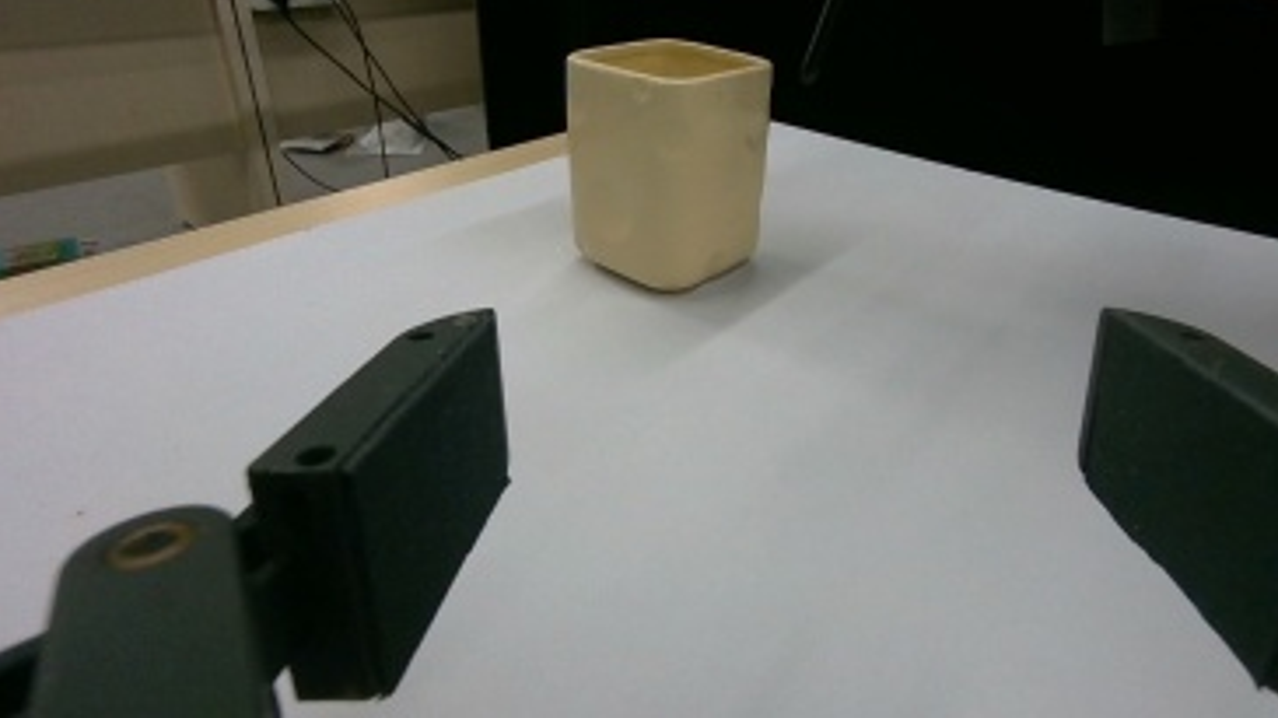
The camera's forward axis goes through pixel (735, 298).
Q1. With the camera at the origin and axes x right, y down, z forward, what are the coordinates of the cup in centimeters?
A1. (-3.1, -9.0, 33.8)

